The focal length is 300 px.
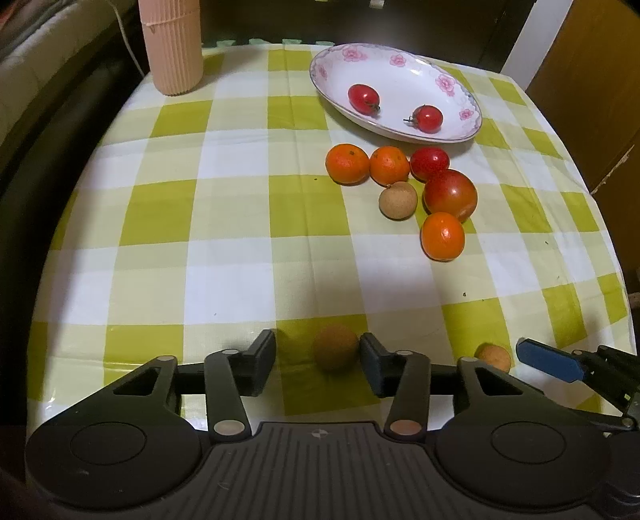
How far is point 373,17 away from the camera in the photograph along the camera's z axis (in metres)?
0.29

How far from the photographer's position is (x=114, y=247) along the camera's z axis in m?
0.17

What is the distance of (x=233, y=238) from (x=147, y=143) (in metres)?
0.14

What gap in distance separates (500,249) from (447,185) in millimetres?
78

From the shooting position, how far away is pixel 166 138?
221mm

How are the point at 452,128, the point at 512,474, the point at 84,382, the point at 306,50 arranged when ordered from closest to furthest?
the point at 512,474
the point at 84,382
the point at 452,128
the point at 306,50

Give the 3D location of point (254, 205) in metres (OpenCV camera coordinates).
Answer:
(-0.046, -0.046, 0.203)

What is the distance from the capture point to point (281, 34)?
311mm

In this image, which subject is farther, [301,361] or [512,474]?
[301,361]

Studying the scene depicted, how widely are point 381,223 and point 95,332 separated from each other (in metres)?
0.21

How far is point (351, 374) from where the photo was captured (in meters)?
0.16

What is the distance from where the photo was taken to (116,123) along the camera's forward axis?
22.4 centimetres

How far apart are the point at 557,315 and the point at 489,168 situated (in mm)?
159

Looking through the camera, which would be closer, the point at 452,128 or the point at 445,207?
the point at 445,207

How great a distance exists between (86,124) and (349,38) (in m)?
0.34

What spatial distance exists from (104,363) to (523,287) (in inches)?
12.15

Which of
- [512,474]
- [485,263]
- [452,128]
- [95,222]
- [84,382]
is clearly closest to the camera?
[512,474]

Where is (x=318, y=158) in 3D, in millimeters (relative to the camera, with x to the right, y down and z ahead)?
(-1, -91, 231)

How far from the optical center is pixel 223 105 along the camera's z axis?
24.7cm

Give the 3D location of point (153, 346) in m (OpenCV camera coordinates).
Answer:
(-0.097, 0.044, 0.152)

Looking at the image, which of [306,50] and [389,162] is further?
[306,50]

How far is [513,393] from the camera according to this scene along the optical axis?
6.9 centimetres

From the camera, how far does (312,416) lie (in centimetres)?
15.1
